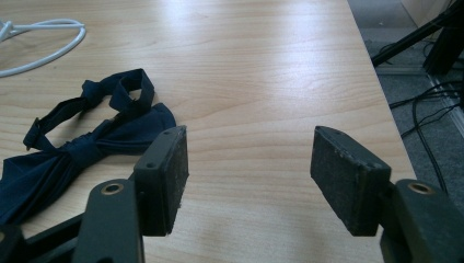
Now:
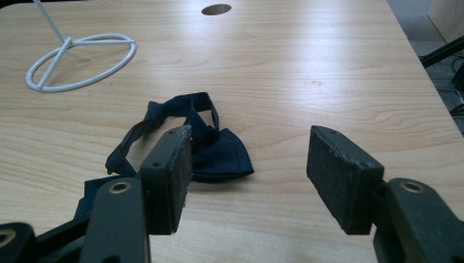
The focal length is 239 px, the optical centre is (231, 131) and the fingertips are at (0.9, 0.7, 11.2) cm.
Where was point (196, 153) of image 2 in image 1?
[122, 126]
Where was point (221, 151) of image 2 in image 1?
[147, 123]
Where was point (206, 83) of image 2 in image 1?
[151, 63]
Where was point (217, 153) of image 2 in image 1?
[143, 125]
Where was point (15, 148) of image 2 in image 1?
out of view
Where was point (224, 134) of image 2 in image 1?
[157, 108]
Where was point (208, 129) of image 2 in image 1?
[132, 102]
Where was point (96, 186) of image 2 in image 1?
[17, 164]
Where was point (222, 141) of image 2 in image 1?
[151, 114]
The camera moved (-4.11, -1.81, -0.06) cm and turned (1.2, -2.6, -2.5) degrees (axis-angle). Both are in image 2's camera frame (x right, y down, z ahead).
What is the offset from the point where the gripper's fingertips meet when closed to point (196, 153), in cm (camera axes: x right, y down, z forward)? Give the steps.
In image 1: (122, 126)
Lens distortion: small
Corrected for the turn = (122, 126) rotated by (-1.2, 2.6, 2.5) degrees = (135, 127)
Parallax in x = 135 − 196 = -61 px
Pixels from centre = 135 − 231 = -96 px
Depth = (focal length × move right − pixels from centre × move ahead) ÷ parallax = (239 × (-4.11) − (-96) × (-0.06)) ÷ (-61) = (-982.29 − 5.76) ÷ (-61) = -988.05 ÷ (-61) = 16.2 cm
Right of the camera = (x − centre x) × depth ÷ focal length = (196 − 231) × 16.2 ÷ 239 = -2.4 cm
Down from the camera = (y − centre y) × depth ÷ focal length = (153 − 131) × 16.2 ÷ 239 = 1.5 cm
From the fingertips = (right, down, depth) − fingertips = (-2.4, 1.5, 16.2) − (0.9, 0.7, 11.2) = (-3.3, 0.8, 5.0) cm
Between the fingers? no
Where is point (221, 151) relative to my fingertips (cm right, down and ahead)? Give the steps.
In image 1: (147, 123)
Lens distortion: small
Corrected for the turn = (147, 123) rotated by (-1.2, 2.6, 2.5) degrees = (159, 125)
Parallax in x = 159 − 221 = -62 px
Pixels from centre = 159 − 231 = -72 px
Depth = (focal length × move right − pixels from centre × move ahead) ÷ parallax = (239 × (-4.11) − (-72) × (-0.06)) ÷ (-62) = (-982.29 − 4.32) ÷ (-62) = -986.61 ÷ (-62) = 15.9 cm
Right of the camera = (x − centre x) × depth ÷ focal length = (221 − 231) × 15.9 ÷ 239 = -0.7 cm
Down from the camera = (y − centre y) × depth ÷ focal length = (151 − 131) × 15.9 ÷ 239 = 1.3 cm
From the fingertips = (right, down, depth) − fingertips = (-0.7, 1.3, 15.9) − (0.9, 0.7, 11.2) = (-1.6, 0.6, 4.7) cm
Between the fingers? no
